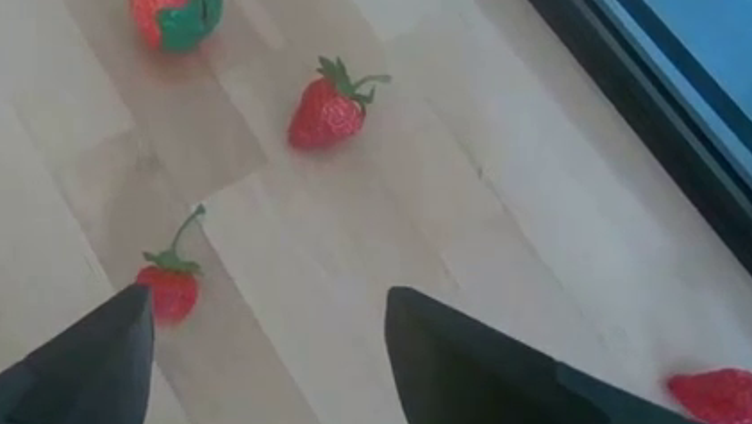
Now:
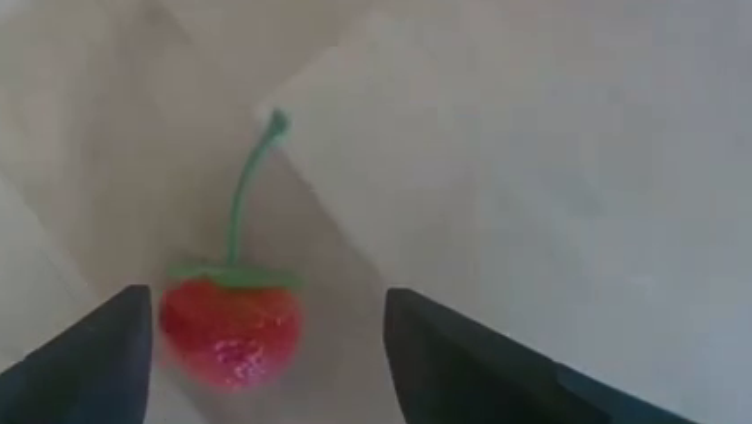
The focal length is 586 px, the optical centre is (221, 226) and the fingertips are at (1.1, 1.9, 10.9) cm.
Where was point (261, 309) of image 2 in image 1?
[179, 283]
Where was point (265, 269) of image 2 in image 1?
[182, 260]
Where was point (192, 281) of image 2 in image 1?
[149, 266]
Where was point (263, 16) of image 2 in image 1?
[202, 167]
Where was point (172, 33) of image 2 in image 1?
[160, 168]
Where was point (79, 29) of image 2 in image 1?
[120, 159]
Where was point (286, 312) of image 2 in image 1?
[191, 287]
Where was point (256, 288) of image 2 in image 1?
[177, 270]
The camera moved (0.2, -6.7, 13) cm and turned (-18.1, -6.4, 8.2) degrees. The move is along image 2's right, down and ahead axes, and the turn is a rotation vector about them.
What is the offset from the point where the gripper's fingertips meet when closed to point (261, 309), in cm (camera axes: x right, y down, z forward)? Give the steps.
In image 1: (179, 283)
Lens distortion: small
Without the rotation = (179, 283) rotated by (18.1, 6.4, -8.2) degrees = (240, 97)
Shift in y = 97 - 309 = -212 px
Pixels from centre = 97 - 226 = -129 px
Depth = (focal length × move down - pixels from centre × move ahead) / shift = (586 × (-6.7) - (-129) × 13) / (-212) = (-3926.2 - (-1677)) / (-212) = -2249.2 / (-212) = 10.6 cm
Right of the camera = (x - centre x) × depth / focal length = (261 - 221) × 10.6 / 586 = 0.7 cm
Down from the camera = (y - centre y) × depth / focal length = (309 - 226) × 10.6 / 586 = 1.5 cm
Offset = (right, down, depth) - fingertips = (0.7, 1.5, 10.6) - (1.1, 1.9, 10.9) = (-0.4, -0.4, -0.3) cm
Would the fingertips close on that exact spot? yes
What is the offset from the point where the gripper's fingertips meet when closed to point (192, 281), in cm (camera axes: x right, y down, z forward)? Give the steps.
In image 1: (149, 266)
Lens distortion: small
Without the rotation = (149, 266) rotated by (18.1, 6.4, -8.2) degrees = (207, 84)
Shift in y = 84 - 281 = -197 px
Pixels from centre = 84 - 226 = -142 px
Depth = (focal length × move down - pixels from centre × move ahead) / shift = (586 × (-6.7) - (-142) × 13) / (-197) = (-3926.2 - (-1846)) / (-197) = -2080.2 / (-197) = 10.6 cm
Right of the camera = (x - centre x) × depth / focal length = (192 - 221) × 10.6 / 586 = -0.5 cm
Down from the camera = (y - centre y) × depth / focal length = (281 - 226) × 10.6 / 586 = 1.0 cm
Offset = (right, down, depth) - fingertips = (-0.5, 1.0, 10.6) - (1.1, 1.9, 10.9) = (-1.6, -0.9, -0.3) cm
Would the fingertips close on that exact spot? yes
